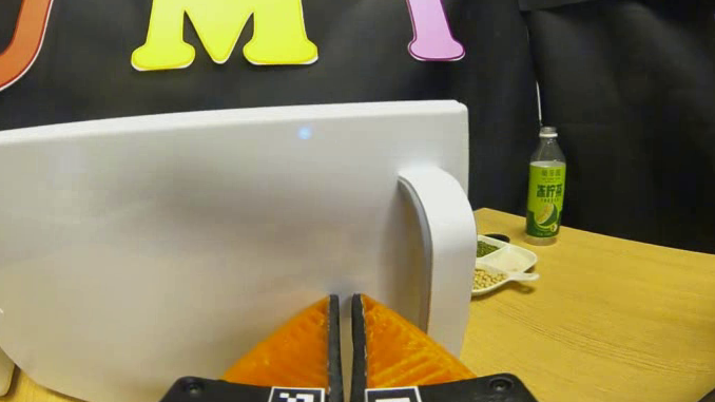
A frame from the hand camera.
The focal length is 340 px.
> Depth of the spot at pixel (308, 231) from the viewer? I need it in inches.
5.4 inches
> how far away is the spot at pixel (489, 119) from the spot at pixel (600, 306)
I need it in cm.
62.6 centimetres
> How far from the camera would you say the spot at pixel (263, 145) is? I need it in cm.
12.3 centimetres
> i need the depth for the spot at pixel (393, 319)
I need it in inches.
5.0 inches
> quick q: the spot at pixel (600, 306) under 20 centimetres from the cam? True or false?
false
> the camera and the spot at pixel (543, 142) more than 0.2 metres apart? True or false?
true
